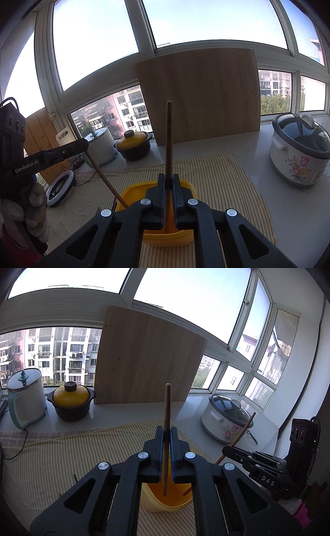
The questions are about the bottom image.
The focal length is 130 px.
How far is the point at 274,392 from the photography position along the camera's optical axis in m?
1.15

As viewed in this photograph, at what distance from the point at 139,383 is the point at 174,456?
0.52 m

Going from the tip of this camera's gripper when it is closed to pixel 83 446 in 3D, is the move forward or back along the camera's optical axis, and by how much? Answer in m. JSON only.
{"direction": "forward", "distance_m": 0.177}

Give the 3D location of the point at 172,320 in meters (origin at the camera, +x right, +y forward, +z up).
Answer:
(0.038, 0.560, 0.398)

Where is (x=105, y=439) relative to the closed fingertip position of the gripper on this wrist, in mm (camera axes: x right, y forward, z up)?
(-197, 238, -98)

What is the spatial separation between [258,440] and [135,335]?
100.0 centimetres

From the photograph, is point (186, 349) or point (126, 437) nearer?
point (126, 437)

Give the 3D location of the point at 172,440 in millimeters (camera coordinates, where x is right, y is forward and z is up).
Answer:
(6, 98, -33)

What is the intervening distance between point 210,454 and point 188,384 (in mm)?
437

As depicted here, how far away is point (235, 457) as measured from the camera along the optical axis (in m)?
0.16

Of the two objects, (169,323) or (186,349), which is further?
(186,349)

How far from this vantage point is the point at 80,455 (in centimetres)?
27.8

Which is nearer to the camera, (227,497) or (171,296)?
(227,497)

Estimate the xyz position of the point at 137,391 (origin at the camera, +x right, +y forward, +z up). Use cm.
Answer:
(-13.4, 58.9, 3.5)

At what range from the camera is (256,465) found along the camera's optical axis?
115mm

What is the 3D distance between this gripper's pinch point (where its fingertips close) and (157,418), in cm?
45.1

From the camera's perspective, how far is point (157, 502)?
0.15m

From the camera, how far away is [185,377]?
715mm

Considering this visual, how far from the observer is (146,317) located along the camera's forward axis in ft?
1.41

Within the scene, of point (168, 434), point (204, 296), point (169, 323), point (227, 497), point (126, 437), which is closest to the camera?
point (227, 497)

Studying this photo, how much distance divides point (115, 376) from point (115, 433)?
0.23 m

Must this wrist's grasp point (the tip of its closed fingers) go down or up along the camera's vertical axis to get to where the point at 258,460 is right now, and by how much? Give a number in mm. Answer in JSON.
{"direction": "down", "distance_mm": 71}

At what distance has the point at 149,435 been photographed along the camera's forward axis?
45.1cm

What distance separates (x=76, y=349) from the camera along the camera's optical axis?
1.400 feet

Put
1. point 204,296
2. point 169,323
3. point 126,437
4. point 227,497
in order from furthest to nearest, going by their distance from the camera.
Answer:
point 204,296 > point 169,323 > point 126,437 > point 227,497

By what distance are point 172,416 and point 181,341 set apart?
1.226 feet

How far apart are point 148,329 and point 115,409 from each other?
0.37 m
